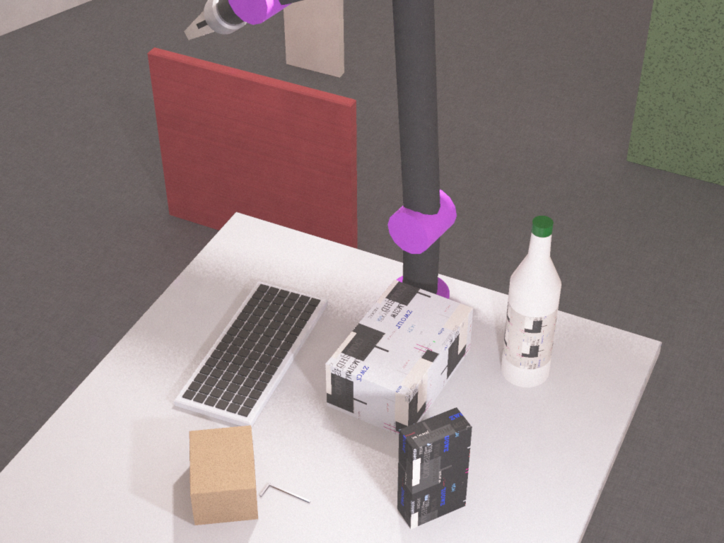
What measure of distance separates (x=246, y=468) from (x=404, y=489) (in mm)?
222

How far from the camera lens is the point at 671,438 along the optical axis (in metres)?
2.994

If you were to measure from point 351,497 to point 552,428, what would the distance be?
0.330 metres

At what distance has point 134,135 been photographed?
13.124ft

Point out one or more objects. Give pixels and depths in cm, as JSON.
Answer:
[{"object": "hex key", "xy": [283, 491], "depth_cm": 174.1}, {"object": "keyboard", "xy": [252, 354], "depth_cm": 193.3}]

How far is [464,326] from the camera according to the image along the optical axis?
189.0 centimetres

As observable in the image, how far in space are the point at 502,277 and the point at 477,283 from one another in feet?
0.254

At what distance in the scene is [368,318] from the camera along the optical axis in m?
1.883

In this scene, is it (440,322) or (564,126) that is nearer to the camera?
(440,322)

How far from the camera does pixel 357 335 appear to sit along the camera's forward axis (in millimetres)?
1854

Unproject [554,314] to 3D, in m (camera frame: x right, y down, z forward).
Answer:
(0.289, 0.065, 1.818)

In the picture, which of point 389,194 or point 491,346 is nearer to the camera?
point 491,346

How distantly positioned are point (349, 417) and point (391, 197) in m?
1.943

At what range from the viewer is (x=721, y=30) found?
3.469 metres

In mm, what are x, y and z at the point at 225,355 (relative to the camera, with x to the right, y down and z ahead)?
(-217, 134, 1932)

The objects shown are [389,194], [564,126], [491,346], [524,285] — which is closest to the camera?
[524,285]

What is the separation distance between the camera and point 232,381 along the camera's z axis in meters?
1.888

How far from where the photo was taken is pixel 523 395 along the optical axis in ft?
6.188
